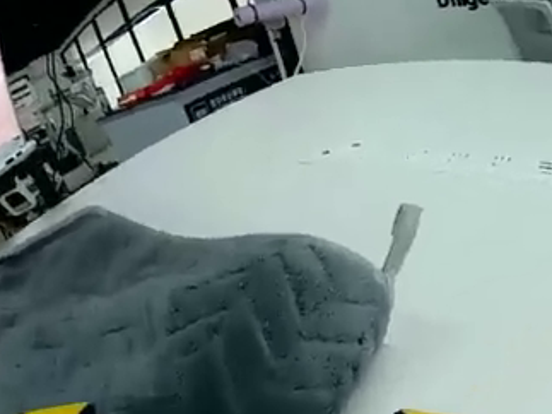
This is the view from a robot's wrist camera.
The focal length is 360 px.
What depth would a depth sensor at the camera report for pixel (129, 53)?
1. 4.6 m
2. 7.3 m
1. 4.6 m
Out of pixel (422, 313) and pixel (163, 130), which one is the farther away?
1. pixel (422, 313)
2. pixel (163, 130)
2. pixel (163, 130)
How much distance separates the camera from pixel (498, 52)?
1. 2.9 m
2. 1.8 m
2. 1.8 m
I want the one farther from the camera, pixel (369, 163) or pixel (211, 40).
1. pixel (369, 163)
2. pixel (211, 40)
2. pixel (211, 40)
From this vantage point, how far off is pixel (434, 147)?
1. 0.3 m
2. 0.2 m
1. 0.3 m
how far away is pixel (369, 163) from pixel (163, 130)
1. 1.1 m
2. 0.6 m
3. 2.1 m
3. 2.1 m
